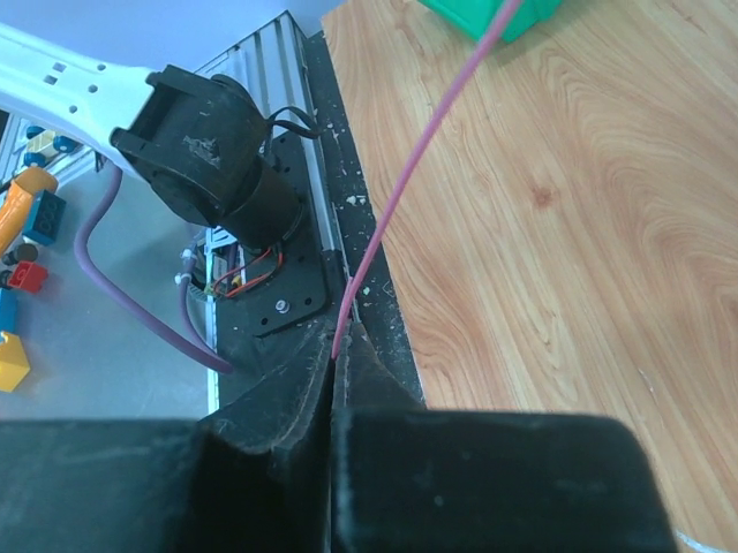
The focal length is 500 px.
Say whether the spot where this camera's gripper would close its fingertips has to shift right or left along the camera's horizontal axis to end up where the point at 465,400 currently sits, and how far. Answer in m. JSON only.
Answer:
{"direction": "right", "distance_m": 0.068}

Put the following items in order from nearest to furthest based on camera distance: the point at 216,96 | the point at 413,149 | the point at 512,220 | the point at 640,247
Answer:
the point at 640,247
the point at 216,96
the point at 512,220
the point at 413,149

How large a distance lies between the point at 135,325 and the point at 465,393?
32.0 cm

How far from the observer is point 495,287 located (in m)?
0.32

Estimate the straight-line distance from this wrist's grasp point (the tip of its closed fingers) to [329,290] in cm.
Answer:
22.4

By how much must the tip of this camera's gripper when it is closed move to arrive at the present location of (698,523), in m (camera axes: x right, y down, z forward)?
(0.158, 0.094, 0.076)

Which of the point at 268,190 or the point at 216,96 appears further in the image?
the point at 268,190

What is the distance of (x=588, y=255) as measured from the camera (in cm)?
30.0

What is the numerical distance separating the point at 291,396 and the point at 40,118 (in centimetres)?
33.5

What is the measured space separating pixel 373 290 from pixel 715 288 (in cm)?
21.4

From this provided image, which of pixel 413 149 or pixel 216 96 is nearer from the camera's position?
pixel 216 96

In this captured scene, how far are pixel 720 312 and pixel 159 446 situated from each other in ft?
0.97

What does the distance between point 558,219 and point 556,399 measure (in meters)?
0.11

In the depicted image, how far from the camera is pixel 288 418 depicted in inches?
3.04

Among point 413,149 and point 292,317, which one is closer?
point 292,317

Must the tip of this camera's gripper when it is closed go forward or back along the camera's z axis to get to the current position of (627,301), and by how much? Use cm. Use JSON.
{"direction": "forward", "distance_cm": 12.9}

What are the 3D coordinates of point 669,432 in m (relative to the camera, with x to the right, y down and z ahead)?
(0.146, 0.076, 0.244)

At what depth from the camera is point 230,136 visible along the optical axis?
12.21 inches

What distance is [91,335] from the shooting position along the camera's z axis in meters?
0.48

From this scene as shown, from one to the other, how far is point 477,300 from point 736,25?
0.787 feet

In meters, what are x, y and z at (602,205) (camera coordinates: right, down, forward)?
(0.144, -0.044, 0.309)

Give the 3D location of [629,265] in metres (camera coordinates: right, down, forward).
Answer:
(0.148, -0.006, 0.287)

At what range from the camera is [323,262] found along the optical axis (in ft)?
1.26

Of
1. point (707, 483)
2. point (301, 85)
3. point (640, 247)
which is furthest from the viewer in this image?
point (301, 85)

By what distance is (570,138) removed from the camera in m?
0.34

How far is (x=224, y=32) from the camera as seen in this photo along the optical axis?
0.59m

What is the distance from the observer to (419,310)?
336mm
